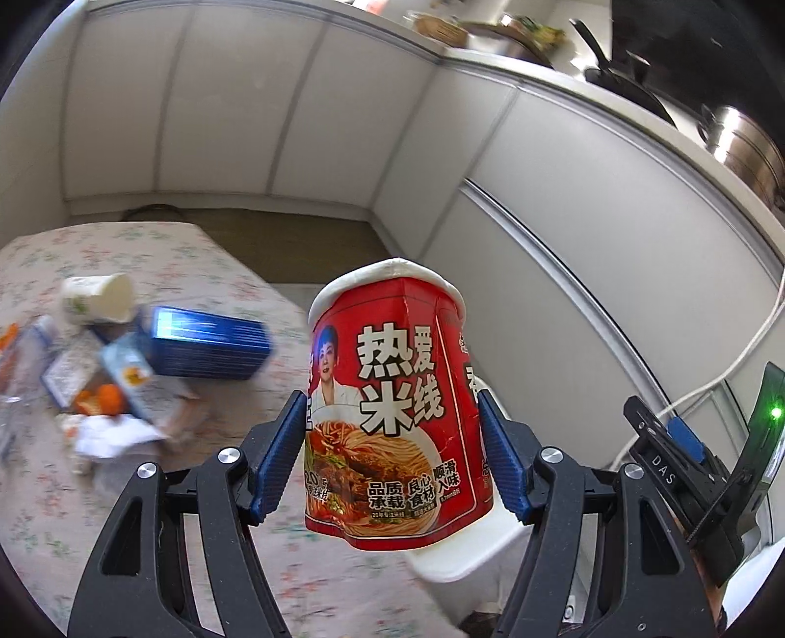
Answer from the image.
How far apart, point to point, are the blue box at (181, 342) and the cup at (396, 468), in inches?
It's about 8.3 in.
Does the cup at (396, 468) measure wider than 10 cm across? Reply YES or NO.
NO.
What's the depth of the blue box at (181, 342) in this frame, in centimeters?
Looks like 20.0 cm.
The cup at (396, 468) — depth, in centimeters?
The depth is 8.0 cm.
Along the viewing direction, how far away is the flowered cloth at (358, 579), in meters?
I'd estimate 0.186 m.
